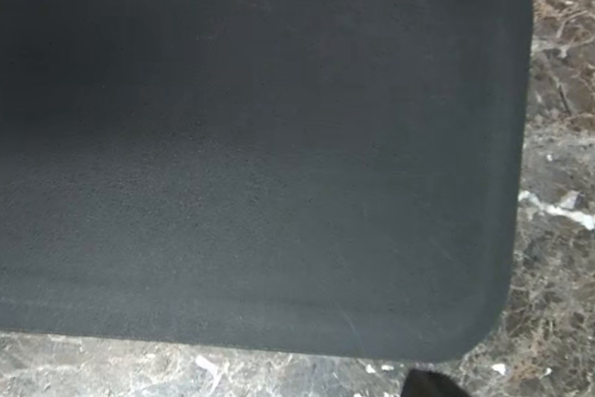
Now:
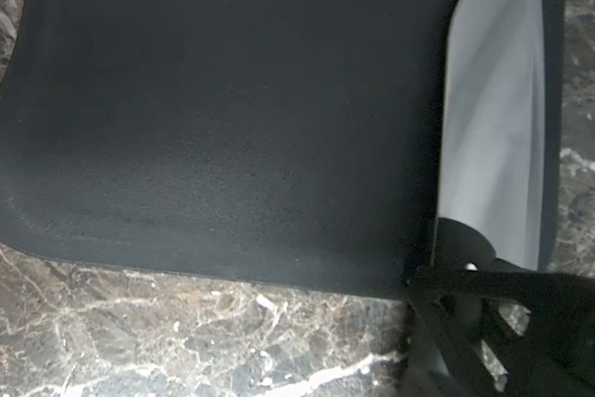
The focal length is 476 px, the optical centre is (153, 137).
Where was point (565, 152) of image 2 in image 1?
[523, 195]
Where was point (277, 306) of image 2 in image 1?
[217, 367]
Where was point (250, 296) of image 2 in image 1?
[188, 357]
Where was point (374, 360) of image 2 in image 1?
out of view
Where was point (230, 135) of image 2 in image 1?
[170, 182]
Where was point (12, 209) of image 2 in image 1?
out of view
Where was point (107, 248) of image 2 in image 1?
[29, 310]
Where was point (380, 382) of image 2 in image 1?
out of view
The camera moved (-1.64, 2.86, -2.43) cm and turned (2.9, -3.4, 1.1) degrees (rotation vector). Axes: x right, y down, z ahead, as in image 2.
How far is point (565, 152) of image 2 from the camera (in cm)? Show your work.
Match in image 1: (523, 195)
Lens distortion: small
Without the rotation = (523, 195) rotated by (-2.9, 3.4, -1.1) degrees = (575, 215)
Disparity in y = 215 − 152 = 63 px
Pixels from centre = 215 − 137 = 78 px
Depth = (focal length × move down − pixels from centre × move ahead) ÷ disparity = (476 × 2.86 − 78 × (-2.43)) ÷ 63 = (1361.36 − (-189.54)) ÷ 63 = 1550.9 ÷ 63 = 24.6 cm
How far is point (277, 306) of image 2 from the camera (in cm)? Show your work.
Match in image 1: (217, 367)
Lens distortion: small, but non-square pixels can throw off triangulation
Depth ≈ 22.4 cm
